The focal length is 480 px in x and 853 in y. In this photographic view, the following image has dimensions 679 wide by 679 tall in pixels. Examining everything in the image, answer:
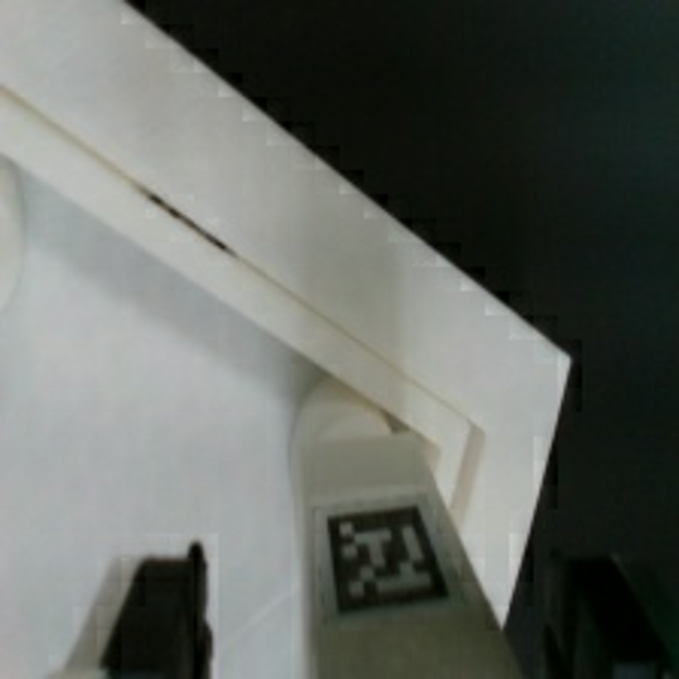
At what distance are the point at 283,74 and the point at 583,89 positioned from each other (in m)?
0.098

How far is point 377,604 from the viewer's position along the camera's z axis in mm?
83

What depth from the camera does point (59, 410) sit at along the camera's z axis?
0.138 m

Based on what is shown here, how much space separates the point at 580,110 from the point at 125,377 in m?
0.151

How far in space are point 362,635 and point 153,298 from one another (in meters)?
0.091

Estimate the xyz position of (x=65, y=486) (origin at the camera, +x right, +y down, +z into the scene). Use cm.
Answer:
(-8.2, 2.5, 14.1)

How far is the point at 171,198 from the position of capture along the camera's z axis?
11.3cm

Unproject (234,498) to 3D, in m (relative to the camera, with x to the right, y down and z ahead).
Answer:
(-0.034, 0.029, 0.150)

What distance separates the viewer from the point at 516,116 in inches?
6.09

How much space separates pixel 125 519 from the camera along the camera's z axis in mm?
145

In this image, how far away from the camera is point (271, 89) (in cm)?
14.0

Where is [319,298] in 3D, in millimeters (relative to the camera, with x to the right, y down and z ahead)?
(-6, -5, 122)

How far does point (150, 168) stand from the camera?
0.111m

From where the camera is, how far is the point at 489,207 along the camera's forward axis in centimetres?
15.6

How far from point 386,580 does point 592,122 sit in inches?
4.83

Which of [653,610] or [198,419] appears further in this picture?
[198,419]

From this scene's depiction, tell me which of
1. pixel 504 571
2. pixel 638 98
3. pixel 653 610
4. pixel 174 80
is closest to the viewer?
pixel 653 610

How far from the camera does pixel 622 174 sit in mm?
164

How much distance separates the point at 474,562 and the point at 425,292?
48 millimetres

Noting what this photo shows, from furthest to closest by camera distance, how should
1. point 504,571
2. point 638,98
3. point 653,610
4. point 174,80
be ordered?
1. point 638,98
2. point 504,571
3. point 174,80
4. point 653,610

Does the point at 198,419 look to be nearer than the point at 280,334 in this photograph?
No

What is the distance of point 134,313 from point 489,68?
11.6 centimetres

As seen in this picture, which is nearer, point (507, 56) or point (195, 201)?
point (195, 201)
